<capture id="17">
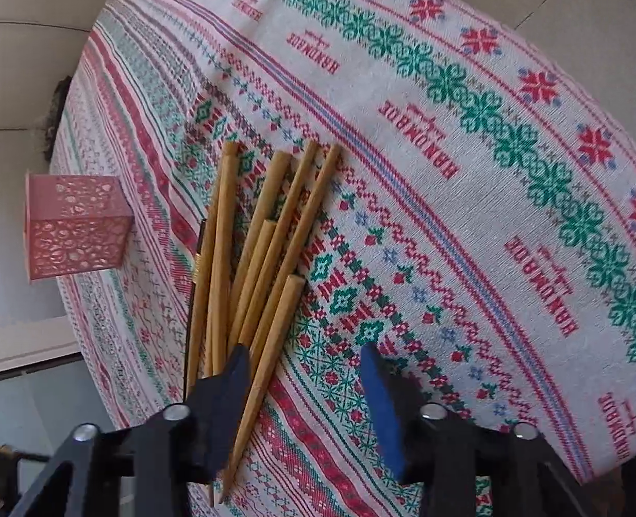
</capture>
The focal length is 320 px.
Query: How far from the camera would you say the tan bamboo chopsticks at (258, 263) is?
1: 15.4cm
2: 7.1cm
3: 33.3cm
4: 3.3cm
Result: 1: 15.4cm
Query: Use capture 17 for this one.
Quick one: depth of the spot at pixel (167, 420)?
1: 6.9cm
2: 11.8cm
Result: 1: 6.9cm
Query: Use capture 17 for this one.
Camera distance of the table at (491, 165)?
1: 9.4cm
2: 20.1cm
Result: 1: 9.4cm
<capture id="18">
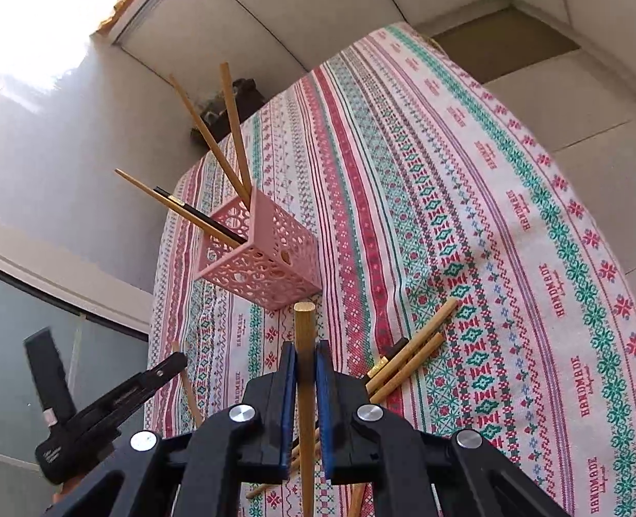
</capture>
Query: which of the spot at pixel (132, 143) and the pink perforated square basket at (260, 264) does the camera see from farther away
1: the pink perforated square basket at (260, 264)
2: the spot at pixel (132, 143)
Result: 2: the spot at pixel (132, 143)
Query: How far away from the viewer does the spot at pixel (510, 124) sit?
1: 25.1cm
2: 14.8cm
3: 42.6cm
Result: 1: 25.1cm
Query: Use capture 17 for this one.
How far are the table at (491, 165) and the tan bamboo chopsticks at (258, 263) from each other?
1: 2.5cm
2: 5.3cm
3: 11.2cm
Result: 3: 11.2cm
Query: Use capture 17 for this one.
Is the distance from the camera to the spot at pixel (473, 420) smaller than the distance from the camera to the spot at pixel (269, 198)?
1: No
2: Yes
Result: 2: Yes
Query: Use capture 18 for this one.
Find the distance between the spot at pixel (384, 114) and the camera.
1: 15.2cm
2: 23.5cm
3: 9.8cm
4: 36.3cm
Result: 4: 36.3cm
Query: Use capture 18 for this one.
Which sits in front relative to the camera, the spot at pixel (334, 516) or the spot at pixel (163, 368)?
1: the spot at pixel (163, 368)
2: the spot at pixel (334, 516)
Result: 2: the spot at pixel (334, 516)
